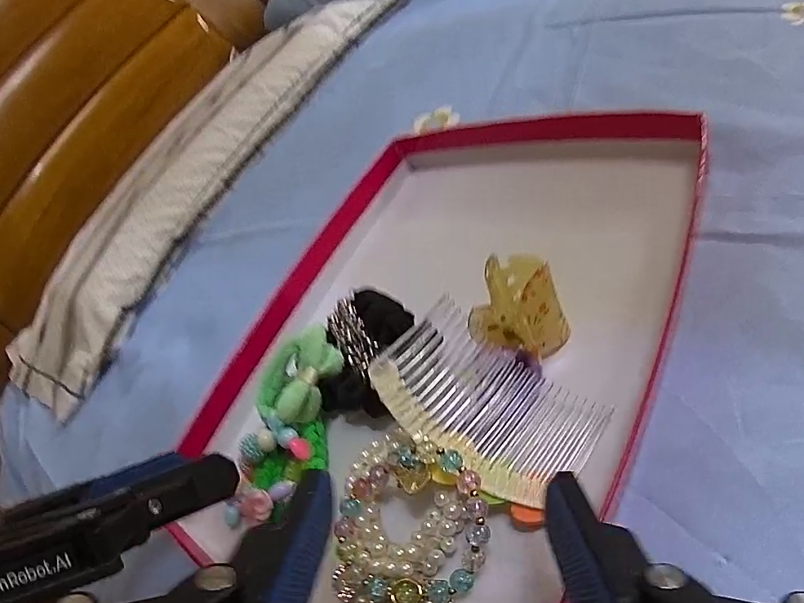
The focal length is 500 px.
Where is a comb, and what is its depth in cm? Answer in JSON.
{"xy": [470, 396], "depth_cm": 18.6}
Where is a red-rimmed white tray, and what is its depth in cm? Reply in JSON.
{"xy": [593, 194], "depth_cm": 24.3}
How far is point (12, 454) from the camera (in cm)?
47.2
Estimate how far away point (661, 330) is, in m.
0.183
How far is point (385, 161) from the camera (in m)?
0.326
